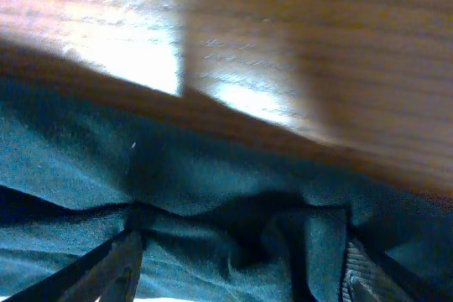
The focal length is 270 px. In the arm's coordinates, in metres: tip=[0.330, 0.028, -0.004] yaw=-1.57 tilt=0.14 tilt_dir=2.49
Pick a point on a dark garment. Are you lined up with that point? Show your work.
Dark garment: pixel (89, 171)
Spot straight below the gripper: (238, 249)
Error right in the image ≈ -0.047 m
Error up in the image ≈ 0.028 m
Image right, in the arm's axes = (cos(yaw), sin(yaw)) = (cos(-1.57), sin(-1.57)) = (0.001, -1.000)
Image up, in the arm's axes = (-sin(yaw), cos(yaw)) = (1.000, 0.001)
Move = error right × image right + error up × image up = -0.047 × (0.001, -1.000) + 0.028 × (1.000, 0.001) = (0.028, 0.047) m
New position = tip + move = (0.330, 0.028) + (0.028, 0.047) = (0.358, 0.075) m
Distance to move = √(0.028² + 0.047²) = 0.055 m
Lined up (within 0.02 m)? 0.055 ≥ 0.02, so no
